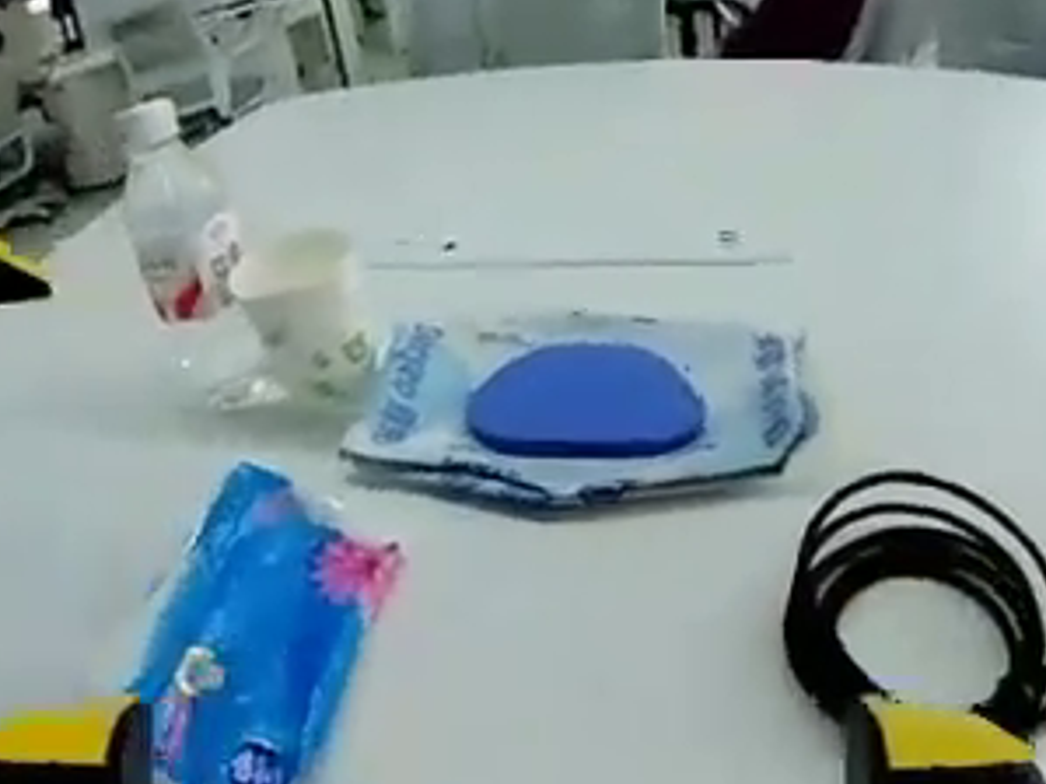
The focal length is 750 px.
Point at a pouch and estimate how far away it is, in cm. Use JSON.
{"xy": [585, 404], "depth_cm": 35.7}
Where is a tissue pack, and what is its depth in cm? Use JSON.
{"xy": [253, 638], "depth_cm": 25.8}
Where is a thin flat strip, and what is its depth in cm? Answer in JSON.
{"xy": [582, 253], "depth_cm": 51.7}
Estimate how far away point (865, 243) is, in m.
0.472
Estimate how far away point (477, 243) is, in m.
0.558
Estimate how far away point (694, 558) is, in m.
0.287
